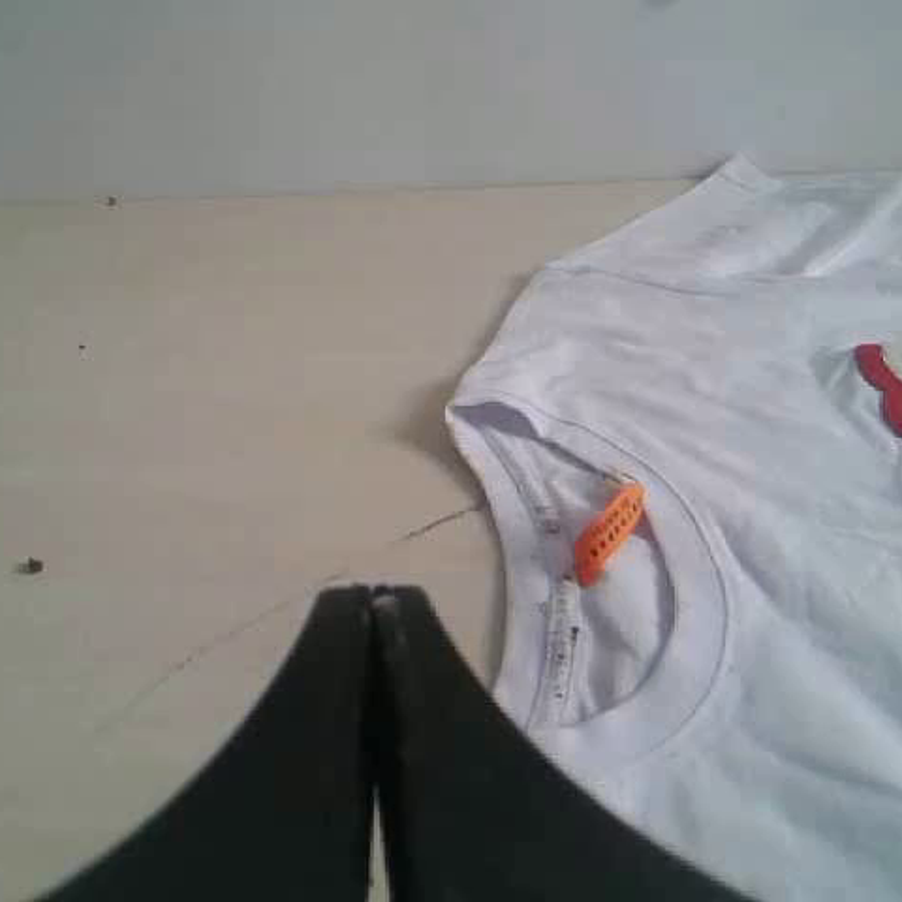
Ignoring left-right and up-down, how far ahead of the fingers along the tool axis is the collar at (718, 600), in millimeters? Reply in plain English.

In the gripper's forward direction, the gap from the tips to the collar at (718, 600) measures 190 millimeters.

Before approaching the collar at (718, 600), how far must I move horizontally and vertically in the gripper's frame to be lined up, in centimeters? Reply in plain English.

The in-plane displacement from the gripper axis to the collar at (718, 600) amounts to 12.8 centimeters right and 11.1 centimeters down.

